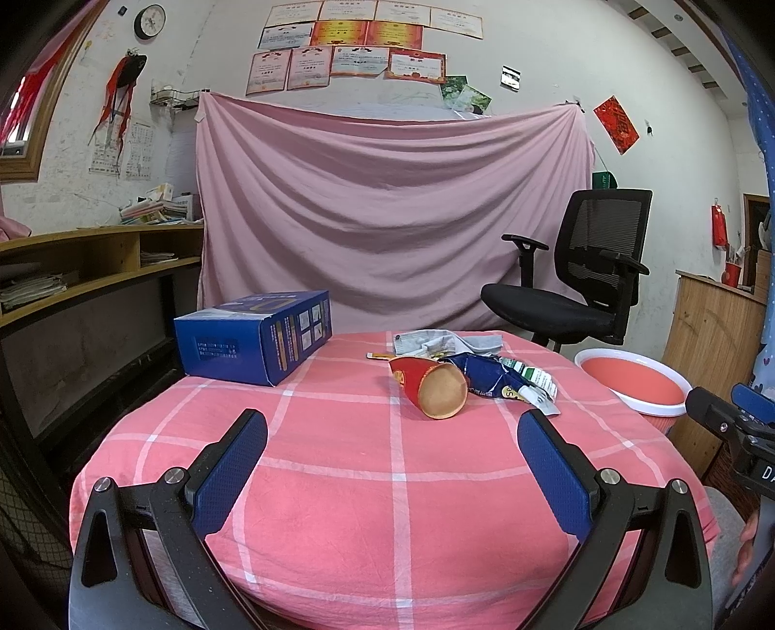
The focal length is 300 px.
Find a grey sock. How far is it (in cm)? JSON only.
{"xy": [430, 341], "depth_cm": 41.6}
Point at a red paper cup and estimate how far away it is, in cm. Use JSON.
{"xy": [430, 385], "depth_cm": 26.2}
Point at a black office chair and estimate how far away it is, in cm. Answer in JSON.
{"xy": [576, 276], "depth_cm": 106.6}
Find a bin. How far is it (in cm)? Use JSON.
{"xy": [635, 382], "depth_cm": 49.2}
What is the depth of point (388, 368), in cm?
37.2
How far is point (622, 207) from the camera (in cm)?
80.1
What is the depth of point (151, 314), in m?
1.086
